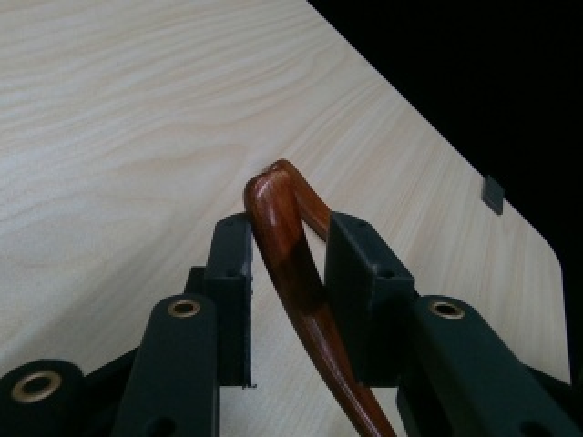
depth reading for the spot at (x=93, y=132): 14.9cm
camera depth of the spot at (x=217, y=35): 23.9cm
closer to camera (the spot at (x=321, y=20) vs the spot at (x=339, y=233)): The spot at (x=339, y=233)
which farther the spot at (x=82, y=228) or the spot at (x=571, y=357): The spot at (x=571, y=357)
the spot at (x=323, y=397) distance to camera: 14.8cm
